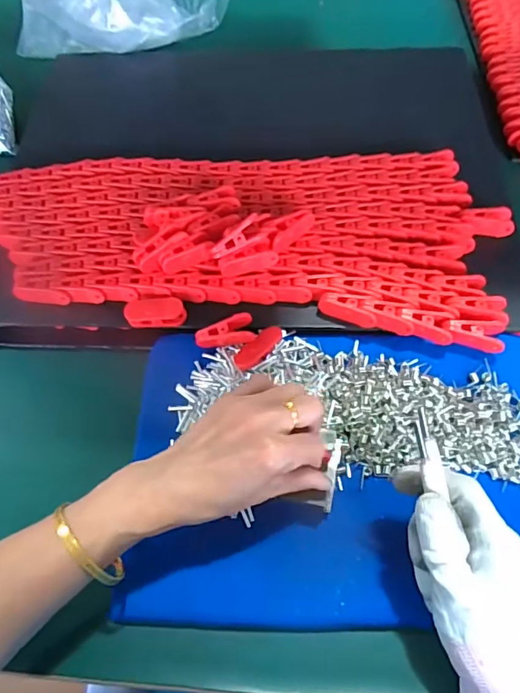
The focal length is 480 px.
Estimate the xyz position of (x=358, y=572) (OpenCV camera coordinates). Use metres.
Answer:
(0.066, 0.153, 0.322)

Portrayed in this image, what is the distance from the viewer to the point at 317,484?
12.41 inches

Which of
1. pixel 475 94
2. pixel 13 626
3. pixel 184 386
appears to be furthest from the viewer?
pixel 475 94

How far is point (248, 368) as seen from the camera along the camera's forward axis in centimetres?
38.3

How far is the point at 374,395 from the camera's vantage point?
37.4cm

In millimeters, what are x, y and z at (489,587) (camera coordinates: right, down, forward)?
(125, 132, 261)

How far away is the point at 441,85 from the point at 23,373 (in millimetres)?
611

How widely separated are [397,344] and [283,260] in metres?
0.121

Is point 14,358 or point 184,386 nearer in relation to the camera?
point 184,386

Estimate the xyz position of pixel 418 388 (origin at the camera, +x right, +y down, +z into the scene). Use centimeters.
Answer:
(12.4, 3.3, 37.5)

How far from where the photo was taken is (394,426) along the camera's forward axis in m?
0.361

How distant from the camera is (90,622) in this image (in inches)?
13.14

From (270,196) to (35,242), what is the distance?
219mm

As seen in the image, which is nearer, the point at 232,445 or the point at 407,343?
the point at 232,445

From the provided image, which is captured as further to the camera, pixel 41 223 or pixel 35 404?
pixel 35 404

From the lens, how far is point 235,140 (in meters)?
0.565

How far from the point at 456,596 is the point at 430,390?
0.512ft

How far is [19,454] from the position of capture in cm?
62.1

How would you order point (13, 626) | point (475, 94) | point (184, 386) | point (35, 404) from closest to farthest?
point (13, 626)
point (184, 386)
point (475, 94)
point (35, 404)

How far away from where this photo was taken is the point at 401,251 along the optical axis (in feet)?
1.361

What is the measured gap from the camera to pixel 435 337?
0.382 metres

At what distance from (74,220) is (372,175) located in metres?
0.286

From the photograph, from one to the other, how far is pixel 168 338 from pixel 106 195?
162 mm
